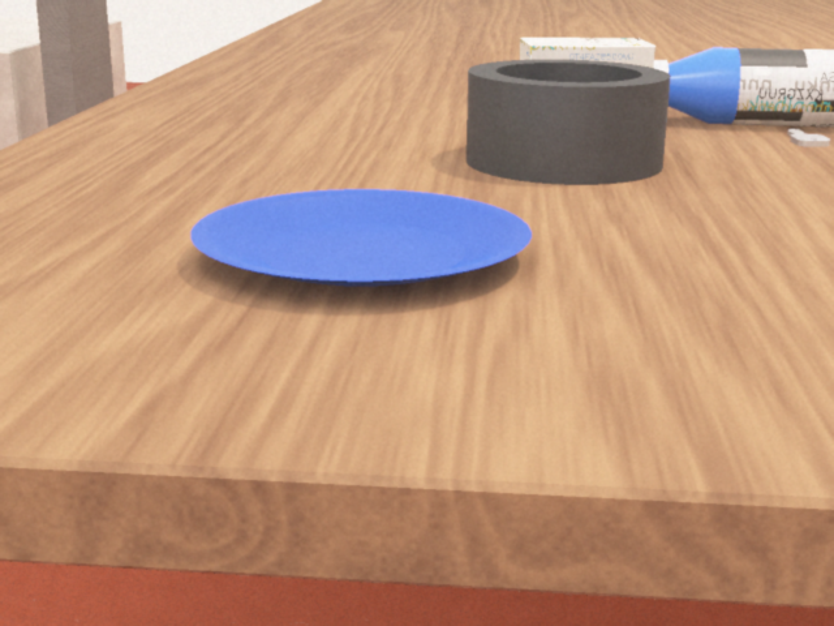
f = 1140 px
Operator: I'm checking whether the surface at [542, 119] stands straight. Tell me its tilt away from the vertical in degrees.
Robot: 0
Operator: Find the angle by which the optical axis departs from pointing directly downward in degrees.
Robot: 70
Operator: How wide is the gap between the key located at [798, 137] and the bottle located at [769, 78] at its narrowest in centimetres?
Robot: 1.3
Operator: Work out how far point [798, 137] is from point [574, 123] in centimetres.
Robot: 18.8
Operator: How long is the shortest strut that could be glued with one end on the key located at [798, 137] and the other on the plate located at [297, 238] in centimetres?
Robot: 27.1
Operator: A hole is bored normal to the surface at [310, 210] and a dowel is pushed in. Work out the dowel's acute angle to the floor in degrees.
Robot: 68
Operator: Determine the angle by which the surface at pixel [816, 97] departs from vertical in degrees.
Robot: 5
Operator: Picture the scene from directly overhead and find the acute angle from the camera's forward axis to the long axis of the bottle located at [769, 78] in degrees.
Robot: 85
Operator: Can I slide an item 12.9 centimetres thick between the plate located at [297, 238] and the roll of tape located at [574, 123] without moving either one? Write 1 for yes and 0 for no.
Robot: 0
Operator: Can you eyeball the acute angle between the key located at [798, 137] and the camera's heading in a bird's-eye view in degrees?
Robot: 3
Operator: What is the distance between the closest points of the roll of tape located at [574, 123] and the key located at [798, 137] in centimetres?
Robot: 10.1
